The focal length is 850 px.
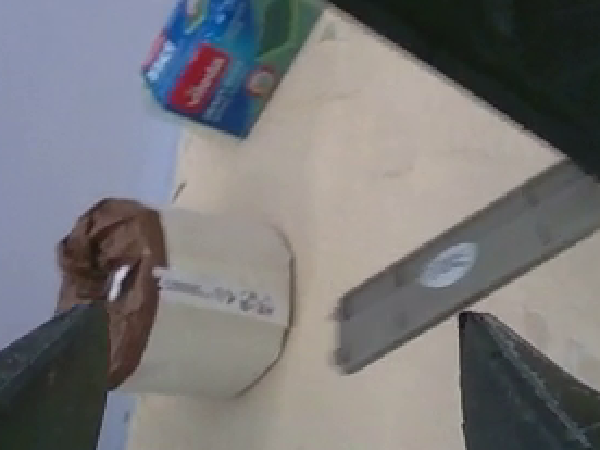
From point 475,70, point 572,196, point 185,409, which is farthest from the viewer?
point 185,409

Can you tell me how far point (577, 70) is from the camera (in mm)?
121

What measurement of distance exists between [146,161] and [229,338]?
0.26 metres

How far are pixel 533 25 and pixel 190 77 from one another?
1.597 feet

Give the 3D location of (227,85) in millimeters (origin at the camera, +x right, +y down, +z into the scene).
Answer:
(-51, -99, 601)

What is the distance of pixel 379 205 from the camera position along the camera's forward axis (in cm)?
51.0

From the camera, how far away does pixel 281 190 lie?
0.59 m

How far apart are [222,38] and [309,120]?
0.08m

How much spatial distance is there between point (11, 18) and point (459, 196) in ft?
1.31

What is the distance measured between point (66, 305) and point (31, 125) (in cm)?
19.7

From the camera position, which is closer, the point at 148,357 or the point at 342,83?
the point at 148,357

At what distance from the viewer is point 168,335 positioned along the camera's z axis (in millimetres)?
492

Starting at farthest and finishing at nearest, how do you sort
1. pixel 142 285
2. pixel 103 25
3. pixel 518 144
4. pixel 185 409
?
1. pixel 103 25
2. pixel 185 409
3. pixel 142 285
4. pixel 518 144

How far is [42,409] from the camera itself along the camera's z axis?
4.48 inches

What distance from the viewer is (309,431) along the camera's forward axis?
1.684ft

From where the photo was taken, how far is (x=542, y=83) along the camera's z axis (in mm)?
122

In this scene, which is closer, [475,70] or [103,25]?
[475,70]

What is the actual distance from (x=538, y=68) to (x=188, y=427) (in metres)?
0.53

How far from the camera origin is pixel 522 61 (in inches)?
4.73

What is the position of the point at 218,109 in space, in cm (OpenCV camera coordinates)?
(-5.8, -8.3, 61.0)

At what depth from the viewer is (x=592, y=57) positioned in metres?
0.12

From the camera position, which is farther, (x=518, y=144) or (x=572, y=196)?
(x=518, y=144)

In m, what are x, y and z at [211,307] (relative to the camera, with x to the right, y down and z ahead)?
(-0.051, 0.048, 0.502)
